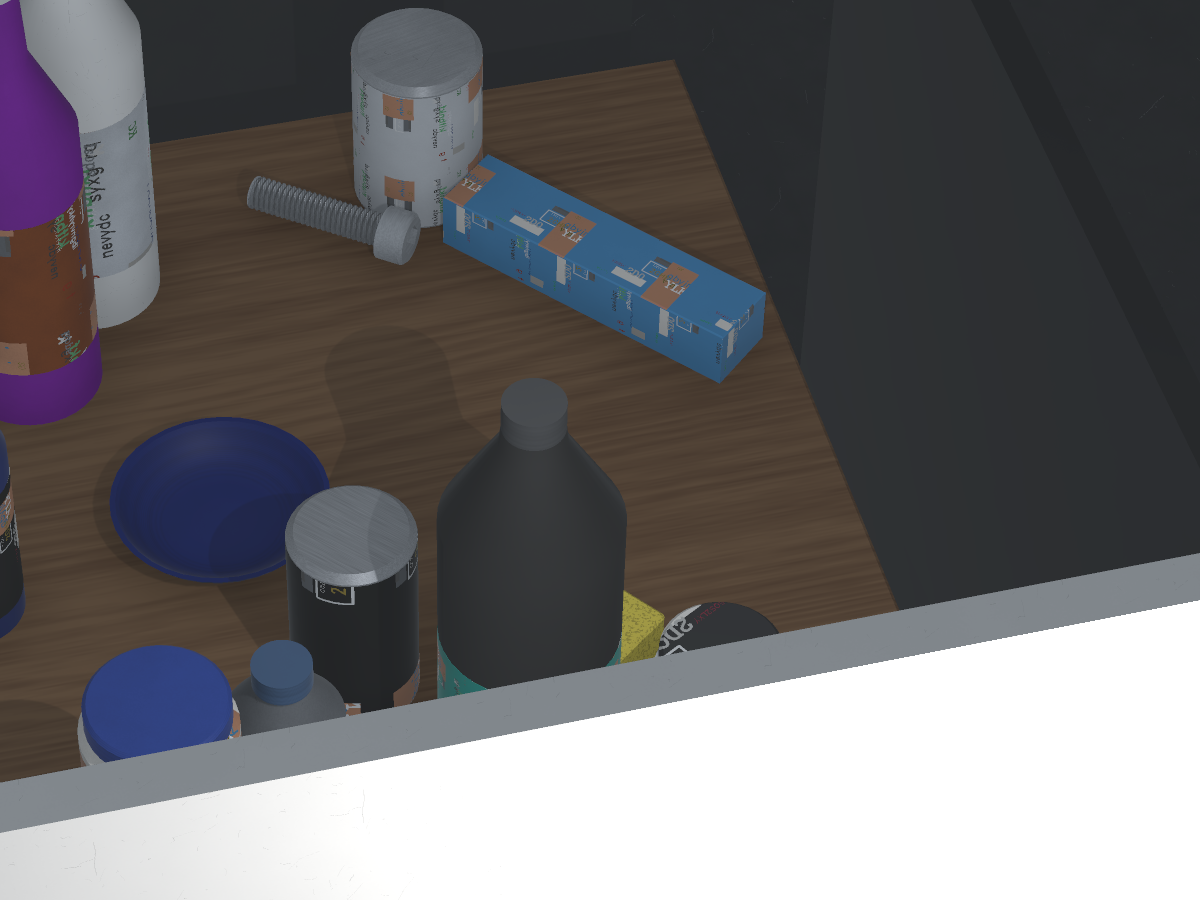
<question>Distance between the bowl at x=213, y=498 and the can at x=356, y=594 please
Report lengths in feet. Answer in JSON.</question>
<answer>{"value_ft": 0.7}</answer>
<question>Compute the depth of the box at x=604, y=268 in camera coordinates. Report lengths in feet. Answer in JSON.</question>
<answer>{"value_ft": 7.3}</answer>
<question>Check whether the distance from the camera to the surface at x=469, y=178 exceeds 3 feet. Answer in JSON.</question>
<answer>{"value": true}</answer>
<question>The bowl at x=213, y=498 — depth (feet)? Answer in JSON.</question>
<answer>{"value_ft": 7.0}</answer>
<question>what depth is the can at x=356, y=594 at
Report lengths in feet. Answer in JSON.</question>
<answer>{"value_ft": 6.4}</answer>
